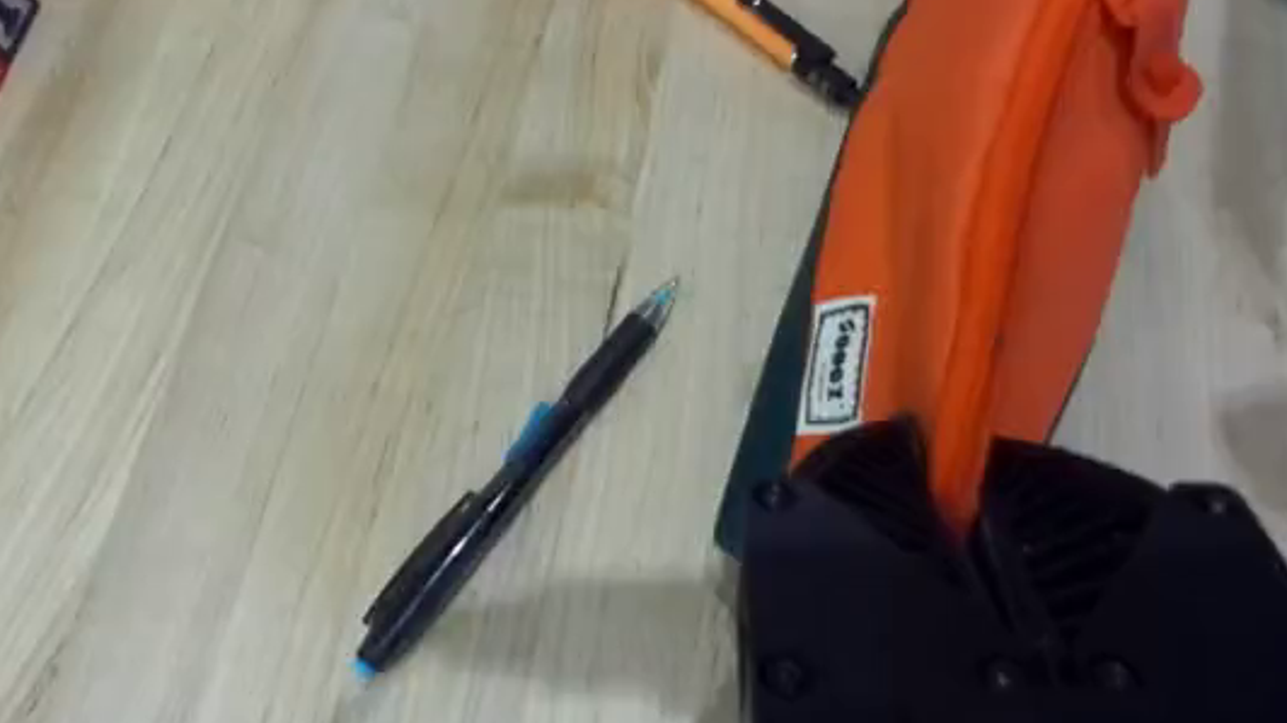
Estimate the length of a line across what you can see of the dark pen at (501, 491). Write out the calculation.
True span ≈ 14.3 cm
Edge pixels: (359, 663), (673, 286)
Span in pixels = √((673 - 359)² + (663 - 286)²) = 491 px
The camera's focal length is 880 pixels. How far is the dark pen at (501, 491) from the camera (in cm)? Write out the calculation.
Distance = focal length × true span / span in pixels = 880 × 14.3 / 491 = 25.6 cm
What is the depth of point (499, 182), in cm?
30.5
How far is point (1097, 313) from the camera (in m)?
0.221
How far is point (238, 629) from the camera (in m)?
0.255
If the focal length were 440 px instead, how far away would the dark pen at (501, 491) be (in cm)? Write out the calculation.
Distance = focal length × true span / span in pixels = 440 × 14.3 / 491 = 12.8 cm
